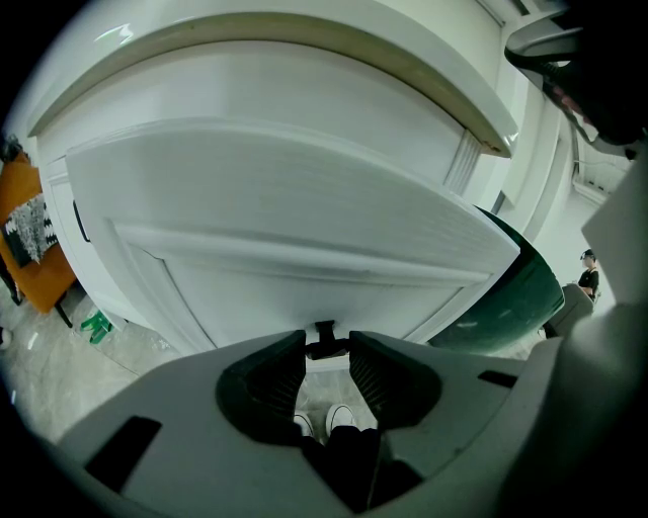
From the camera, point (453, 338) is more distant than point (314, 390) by 19.2 centimeters.
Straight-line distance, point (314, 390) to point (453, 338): 70.9 centimeters.
